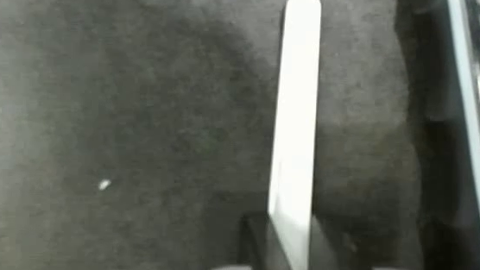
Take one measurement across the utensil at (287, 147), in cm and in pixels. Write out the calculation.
True size: about 1.1 cm
Endpoints: (272, 147), (315, 149)
Size in the image = sqrt((315 - 272)^2 + (149 - 147)^2) = 43 px
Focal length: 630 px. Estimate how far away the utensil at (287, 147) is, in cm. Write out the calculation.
Depth = focal length * true size / size in the image = 630 * 1.1 / 43 = 16.1 cm
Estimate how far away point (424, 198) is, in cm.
16.6
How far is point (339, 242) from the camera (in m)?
0.15
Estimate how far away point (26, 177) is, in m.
0.17
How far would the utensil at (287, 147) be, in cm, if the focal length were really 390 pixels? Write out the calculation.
Depth = focal length * true size / size in the image = 390 * 1.1 / 43 = 10.0 cm
